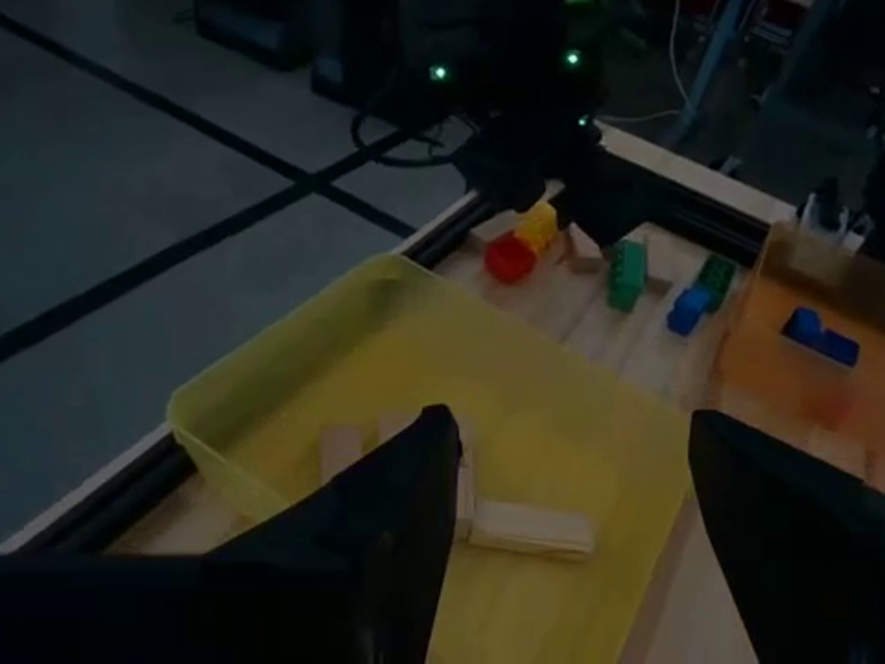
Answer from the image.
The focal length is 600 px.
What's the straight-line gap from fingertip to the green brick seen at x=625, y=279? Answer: It measures 43 centimeters.
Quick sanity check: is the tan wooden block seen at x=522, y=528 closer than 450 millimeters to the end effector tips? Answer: Yes.
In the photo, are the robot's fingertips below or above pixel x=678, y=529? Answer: The robot's fingertips appear above pixel x=678, y=529 in the photo.
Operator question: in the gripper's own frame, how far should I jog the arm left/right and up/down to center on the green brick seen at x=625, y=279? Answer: The gripper should go 7 centimeters to the right and 8 centimeters down.
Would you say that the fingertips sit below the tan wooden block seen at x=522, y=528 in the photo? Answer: No.
